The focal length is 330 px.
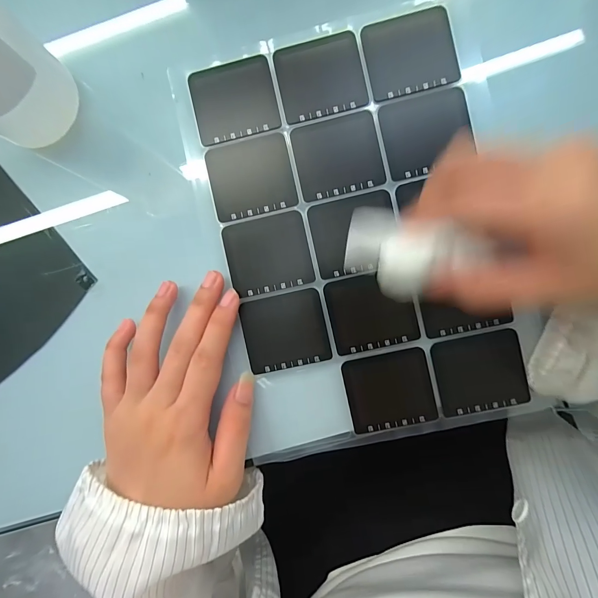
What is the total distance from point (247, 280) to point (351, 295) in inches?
2.77

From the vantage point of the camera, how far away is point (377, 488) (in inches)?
13.96

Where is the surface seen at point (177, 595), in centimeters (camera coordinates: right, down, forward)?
(-7.5, 18.4, 20.2)

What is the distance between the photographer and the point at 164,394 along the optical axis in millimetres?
198

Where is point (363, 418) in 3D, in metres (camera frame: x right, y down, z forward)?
(0.043, 0.080, 0.218)

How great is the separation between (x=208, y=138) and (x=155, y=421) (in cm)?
18.5

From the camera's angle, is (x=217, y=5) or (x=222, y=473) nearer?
(x=222, y=473)

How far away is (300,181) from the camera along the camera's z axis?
0.218 metres

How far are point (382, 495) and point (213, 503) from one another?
0.233 m

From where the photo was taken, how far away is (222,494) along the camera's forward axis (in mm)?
192

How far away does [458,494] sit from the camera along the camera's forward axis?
329 millimetres

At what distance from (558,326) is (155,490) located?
0.264 metres

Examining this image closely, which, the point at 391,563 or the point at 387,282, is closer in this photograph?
the point at 387,282

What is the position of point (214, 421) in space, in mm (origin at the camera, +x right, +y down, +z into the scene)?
(-53, 78, 206)

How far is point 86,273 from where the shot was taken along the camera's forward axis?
0.232 metres

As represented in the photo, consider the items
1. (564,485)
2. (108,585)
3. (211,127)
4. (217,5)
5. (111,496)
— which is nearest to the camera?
(108,585)

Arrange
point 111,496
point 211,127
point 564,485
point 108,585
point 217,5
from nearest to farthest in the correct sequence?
point 108,585 → point 111,496 → point 211,127 → point 564,485 → point 217,5

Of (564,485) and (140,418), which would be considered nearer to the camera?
(140,418)

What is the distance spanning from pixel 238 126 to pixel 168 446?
0.207 meters

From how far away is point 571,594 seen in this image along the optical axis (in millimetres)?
188

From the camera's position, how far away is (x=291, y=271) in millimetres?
220

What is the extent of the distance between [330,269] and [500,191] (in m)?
0.103

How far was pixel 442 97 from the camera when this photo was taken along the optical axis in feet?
0.690
